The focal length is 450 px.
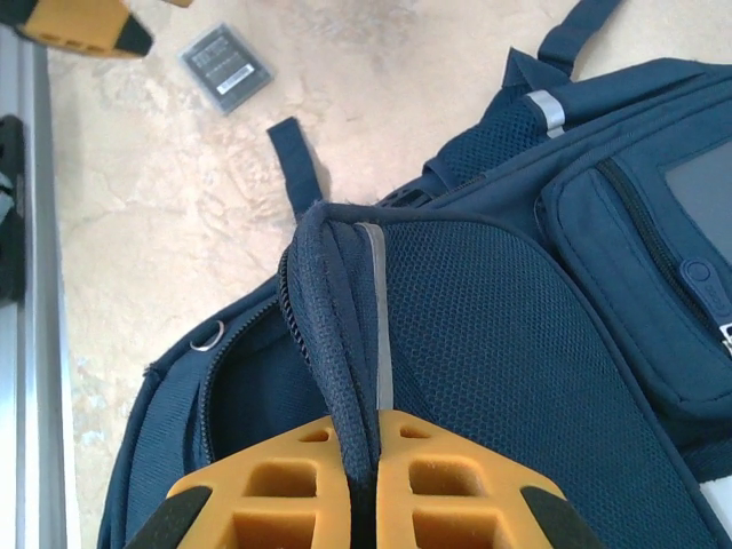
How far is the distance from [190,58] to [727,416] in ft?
1.503

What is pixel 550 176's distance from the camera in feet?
0.691

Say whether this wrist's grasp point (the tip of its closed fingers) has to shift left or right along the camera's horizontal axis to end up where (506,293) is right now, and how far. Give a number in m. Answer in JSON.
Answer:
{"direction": "right", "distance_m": 0.047}

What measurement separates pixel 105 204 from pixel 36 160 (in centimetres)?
10.1

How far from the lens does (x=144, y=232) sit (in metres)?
0.353

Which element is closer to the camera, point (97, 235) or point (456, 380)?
point (456, 380)

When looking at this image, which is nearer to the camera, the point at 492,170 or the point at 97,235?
the point at 492,170

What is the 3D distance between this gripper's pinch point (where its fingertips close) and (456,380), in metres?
0.046

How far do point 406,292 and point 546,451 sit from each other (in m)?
0.063

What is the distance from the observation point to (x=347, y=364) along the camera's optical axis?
7.6 cm

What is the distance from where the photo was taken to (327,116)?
13.94 inches

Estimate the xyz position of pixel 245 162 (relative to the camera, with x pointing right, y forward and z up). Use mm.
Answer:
(-93, 356, 86)

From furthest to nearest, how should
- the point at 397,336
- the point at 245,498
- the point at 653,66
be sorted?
the point at 653,66 > the point at 397,336 > the point at 245,498

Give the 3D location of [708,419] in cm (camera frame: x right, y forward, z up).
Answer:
(13.3, 17.2, -5.7)

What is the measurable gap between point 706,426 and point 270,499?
0.621 feet

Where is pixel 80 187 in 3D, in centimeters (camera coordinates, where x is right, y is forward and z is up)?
(-24.5, 38.8, 7.4)

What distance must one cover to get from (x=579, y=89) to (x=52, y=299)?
1.315ft

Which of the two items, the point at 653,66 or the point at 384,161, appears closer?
the point at 653,66

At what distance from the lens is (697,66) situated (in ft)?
0.796

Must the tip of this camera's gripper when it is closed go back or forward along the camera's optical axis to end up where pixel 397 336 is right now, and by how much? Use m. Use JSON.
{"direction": "forward", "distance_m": 0.034}

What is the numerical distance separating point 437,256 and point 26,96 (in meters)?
0.497

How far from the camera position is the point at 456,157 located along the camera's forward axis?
0.800ft

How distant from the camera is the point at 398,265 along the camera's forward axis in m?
0.138

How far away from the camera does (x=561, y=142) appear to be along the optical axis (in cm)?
21.8

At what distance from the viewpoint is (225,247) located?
0.331m

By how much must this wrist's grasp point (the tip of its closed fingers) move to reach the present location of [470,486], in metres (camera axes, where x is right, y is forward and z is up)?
(0.016, -0.025, 0.001)

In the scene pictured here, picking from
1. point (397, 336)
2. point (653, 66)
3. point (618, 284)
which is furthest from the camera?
point (653, 66)
